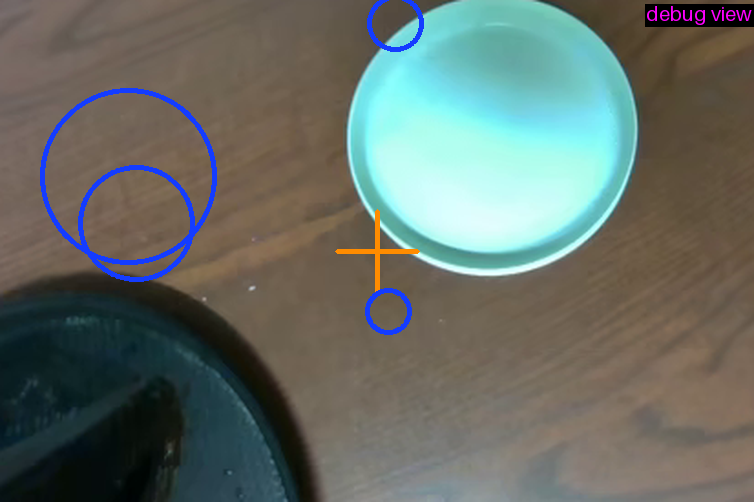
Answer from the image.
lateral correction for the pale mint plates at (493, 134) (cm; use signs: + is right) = 1.7
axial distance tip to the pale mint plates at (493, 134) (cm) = 31.2
